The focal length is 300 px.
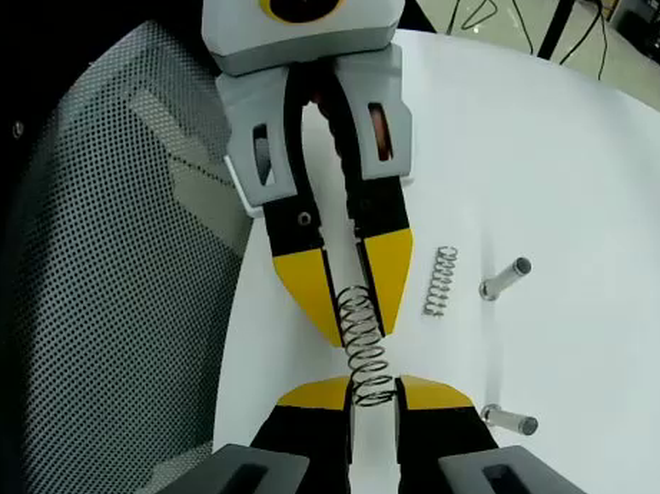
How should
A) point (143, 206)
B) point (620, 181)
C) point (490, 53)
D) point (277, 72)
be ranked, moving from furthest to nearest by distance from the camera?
point (490, 53) > point (620, 181) > point (143, 206) > point (277, 72)

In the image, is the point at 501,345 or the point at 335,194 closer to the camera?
the point at 501,345

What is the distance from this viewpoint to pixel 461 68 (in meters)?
0.315

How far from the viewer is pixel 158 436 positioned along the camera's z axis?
17.0cm

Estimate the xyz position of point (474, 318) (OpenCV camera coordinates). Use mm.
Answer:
(104, 52, 198)

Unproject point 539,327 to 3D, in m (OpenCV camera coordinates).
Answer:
(0.159, 0.063, 0.187)

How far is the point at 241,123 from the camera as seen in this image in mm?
117

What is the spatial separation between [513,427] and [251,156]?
0.635 feet

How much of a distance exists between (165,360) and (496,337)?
0.246m

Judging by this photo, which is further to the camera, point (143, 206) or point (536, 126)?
point (536, 126)

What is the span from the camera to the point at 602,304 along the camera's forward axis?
184 millimetres

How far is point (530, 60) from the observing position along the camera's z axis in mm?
324

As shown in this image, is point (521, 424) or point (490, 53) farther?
point (490, 53)

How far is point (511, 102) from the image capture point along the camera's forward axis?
0.285m

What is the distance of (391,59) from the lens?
0.113 meters

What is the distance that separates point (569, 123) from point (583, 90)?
128 millimetres

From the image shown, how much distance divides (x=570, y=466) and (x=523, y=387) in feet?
0.310

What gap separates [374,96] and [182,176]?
158 millimetres

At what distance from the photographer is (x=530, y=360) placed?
7.03 inches

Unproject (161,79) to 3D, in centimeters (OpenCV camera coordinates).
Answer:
(-12.3, -11.7, 16.7)

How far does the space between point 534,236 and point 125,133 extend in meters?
0.323

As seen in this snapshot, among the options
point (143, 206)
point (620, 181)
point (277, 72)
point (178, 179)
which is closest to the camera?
point (277, 72)

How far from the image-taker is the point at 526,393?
0.555ft
